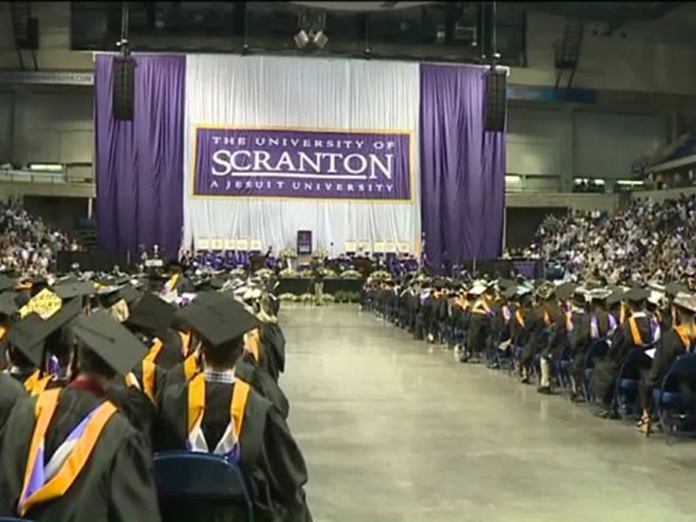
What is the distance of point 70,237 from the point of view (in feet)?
118

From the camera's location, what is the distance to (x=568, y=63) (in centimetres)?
3590

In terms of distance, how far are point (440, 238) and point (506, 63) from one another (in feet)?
31.9

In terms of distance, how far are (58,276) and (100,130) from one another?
15.1 metres

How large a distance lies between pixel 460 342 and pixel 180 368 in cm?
1172

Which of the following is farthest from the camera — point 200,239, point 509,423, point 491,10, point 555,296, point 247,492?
point 200,239

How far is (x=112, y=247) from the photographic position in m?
29.9

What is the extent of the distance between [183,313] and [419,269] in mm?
25494

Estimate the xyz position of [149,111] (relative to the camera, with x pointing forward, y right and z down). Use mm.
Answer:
(30749, -7018, -5264)

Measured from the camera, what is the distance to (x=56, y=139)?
37428 millimetres

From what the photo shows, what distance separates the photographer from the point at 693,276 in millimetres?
21277

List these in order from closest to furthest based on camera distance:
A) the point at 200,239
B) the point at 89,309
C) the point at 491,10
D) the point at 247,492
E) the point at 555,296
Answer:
the point at 491,10
the point at 247,492
the point at 89,309
the point at 555,296
the point at 200,239

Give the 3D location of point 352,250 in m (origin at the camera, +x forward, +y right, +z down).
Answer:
(30.83, 0.17, -0.38)

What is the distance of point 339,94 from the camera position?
3186 cm

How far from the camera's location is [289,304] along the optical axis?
27.5m

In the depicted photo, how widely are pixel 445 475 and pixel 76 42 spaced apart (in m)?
32.1

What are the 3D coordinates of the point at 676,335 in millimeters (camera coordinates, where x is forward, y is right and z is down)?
(7851, 2975, 670)

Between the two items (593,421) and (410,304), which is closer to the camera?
(593,421)

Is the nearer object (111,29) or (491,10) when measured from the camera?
(491,10)

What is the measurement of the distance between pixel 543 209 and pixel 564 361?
2919cm

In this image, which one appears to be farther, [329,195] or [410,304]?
[329,195]

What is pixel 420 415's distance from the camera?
29.5ft

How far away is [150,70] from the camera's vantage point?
1211 inches
